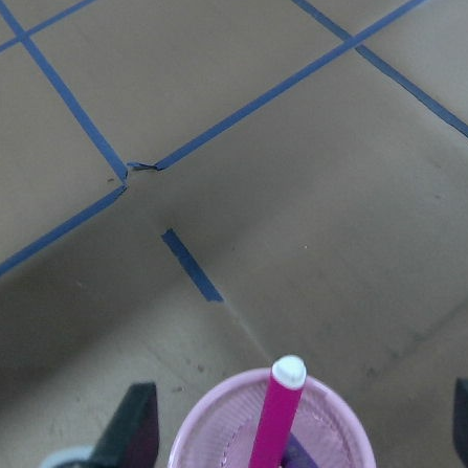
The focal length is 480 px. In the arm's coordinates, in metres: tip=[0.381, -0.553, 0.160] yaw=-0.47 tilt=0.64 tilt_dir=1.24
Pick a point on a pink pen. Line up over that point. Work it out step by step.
Pink pen: pixel (281, 410)
Going straight down, the gripper lands at: (312, 431)
Gap right in the picture: about -0.012 m
Gap up in the picture: about 0.004 m
Picture right, in the arm's axes = (cos(yaw), sin(yaw)) = (cos(-0.47), sin(-0.47)) = (0.892, -0.453)
Picture up, in the arm's axes = (-sin(yaw), cos(yaw)) = (0.453, 0.892)
Move = gap right * picture right + gap up * picture up = -0.012 * (0.892, -0.453) + 0.004 * (0.453, 0.892) = (-0.009, 0.009) m
Target = tip + move = (0.381, -0.553) + (-0.009, 0.009) = (0.372, -0.544) m
Length of the move = sqrt((-0.009)^2 + 0.009^2) = 0.013 m
Lined up already (within 0.02 m)? 0.013 < 0.02, so yes
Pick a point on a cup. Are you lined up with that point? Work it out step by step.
Cup: pixel (213, 426)
Going straight down, the gripper lands at: (312, 431)
Gap right in the picture: about -0.047 m
Gap up in the picture: about 0.002 m
Picture right, in the arm's axes = (cos(yaw), sin(yaw)) = (cos(-0.47), sin(-0.47)) = (0.892, -0.453)
Picture up, in the arm's axes = (-sin(yaw), cos(yaw)) = (0.453, 0.892)
Move = gap right * picture right + gap up * picture up = -0.047 * (0.892, -0.453) + 0.002 * (0.453, 0.892) = (-0.041, 0.023) m
Target = tip + move = (0.381, -0.553) + (-0.041, 0.023) = (0.340, -0.530) m
Length of the move = sqrt((-0.041)^2 + 0.023^2) = 0.047 m
Lined up (within 0.02 m)? 0.047 >= 0.02, so no
